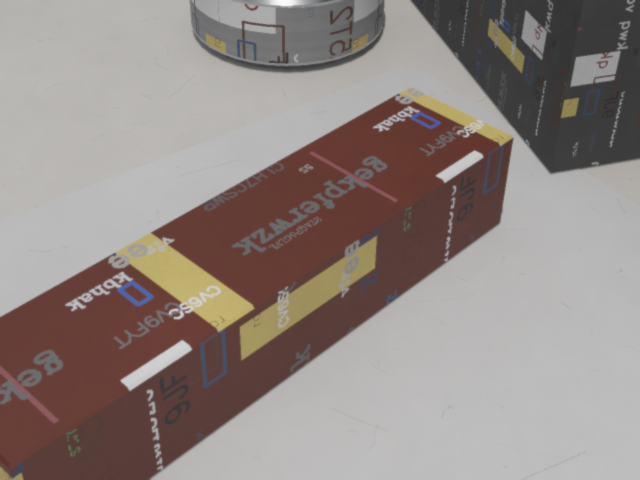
What is the depth separation between the spot at (199, 285) and the spot at (356, 106), the farther of the two (cm)? Use a full sentence. Answer: Seen from the camera, the spot at (356, 106) lies further off than the spot at (199, 285) by about 13.7 cm.
Need depth of the spot at (295, 203) from the camera. Measure in cm. Use a full sentence. Answer: Relative to the camera, the spot at (295, 203) sits at a depth of 29.8 cm.
Does the camera see the spot at (220, 269) at a greater distance than the spot at (449, 97)? Answer: No
So how far away from us is the spot at (584, 41) in this picture (cm)? Use a full sentence. Answer: The distance from the camera to the spot at (584, 41) is 34.0 cm.
what depth is the spot at (469, 457) at
Measure in cm. Use a full sentence. Answer: In camera coordinates, the spot at (469, 457) has a depth of 27.3 cm.
What distance is there between the spot at (295, 203) and the spot at (356, 106) (cm)? Use a full sentence. Answer: The 3D distance between the spot at (295, 203) and the spot at (356, 106) comes to 11.9 cm.
